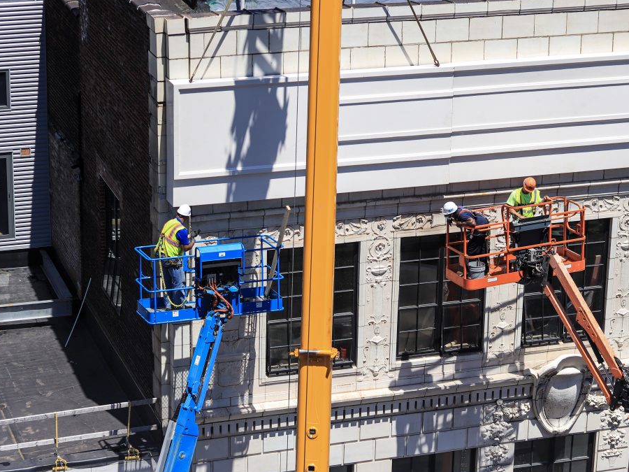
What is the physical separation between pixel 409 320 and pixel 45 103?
45.3ft

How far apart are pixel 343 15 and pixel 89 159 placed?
908 centimetres

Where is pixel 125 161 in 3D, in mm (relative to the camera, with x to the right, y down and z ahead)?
(-4042, -1599, 26965)

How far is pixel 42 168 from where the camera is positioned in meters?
35.7

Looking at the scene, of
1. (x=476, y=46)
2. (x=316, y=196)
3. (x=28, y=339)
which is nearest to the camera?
(x=316, y=196)

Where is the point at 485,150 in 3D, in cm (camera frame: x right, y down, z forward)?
(351, -175, 2585)

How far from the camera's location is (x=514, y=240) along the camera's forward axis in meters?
24.8

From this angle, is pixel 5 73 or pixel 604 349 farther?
pixel 5 73

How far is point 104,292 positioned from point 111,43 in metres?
6.35

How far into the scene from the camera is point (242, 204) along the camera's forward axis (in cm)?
2472

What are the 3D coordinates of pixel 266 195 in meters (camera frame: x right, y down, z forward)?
(-0.94, -0.79, 24.70)

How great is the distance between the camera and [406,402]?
2707 centimetres

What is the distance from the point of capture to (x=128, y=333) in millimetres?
28191

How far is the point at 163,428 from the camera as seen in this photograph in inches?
1026

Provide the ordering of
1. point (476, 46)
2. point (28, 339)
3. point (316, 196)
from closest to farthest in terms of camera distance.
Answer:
point (316, 196) → point (476, 46) → point (28, 339)

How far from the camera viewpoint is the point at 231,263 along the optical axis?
23074 millimetres

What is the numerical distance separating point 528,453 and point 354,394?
16.0 feet

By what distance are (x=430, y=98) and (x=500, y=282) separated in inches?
156

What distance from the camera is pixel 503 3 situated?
2530 cm

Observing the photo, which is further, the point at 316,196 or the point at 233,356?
the point at 233,356

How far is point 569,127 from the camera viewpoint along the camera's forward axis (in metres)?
26.3

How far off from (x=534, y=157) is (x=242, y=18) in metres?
6.96

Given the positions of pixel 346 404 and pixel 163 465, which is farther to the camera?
pixel 346 404
